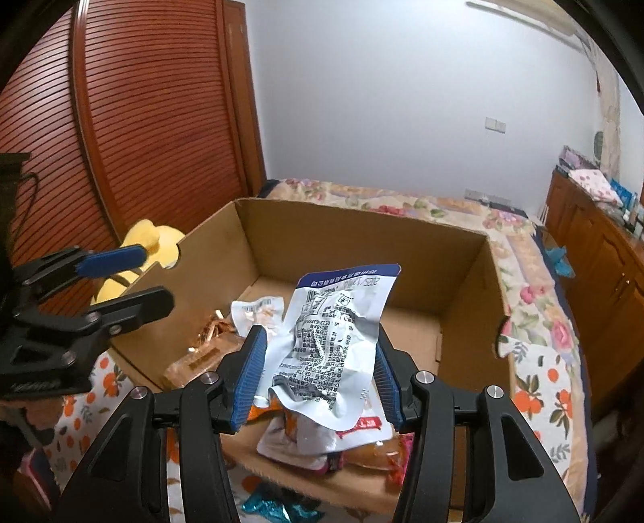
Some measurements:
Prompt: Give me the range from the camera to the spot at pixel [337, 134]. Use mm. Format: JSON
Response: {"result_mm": 1778}

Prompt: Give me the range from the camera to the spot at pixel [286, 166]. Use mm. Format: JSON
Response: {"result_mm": 2138}

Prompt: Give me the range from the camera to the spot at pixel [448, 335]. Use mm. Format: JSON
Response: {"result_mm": 237}

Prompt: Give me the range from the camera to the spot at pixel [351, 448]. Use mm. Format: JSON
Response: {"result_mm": 152}

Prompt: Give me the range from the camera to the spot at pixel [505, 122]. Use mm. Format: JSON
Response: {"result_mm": 1158}

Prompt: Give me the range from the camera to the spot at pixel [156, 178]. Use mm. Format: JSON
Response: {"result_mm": 721}

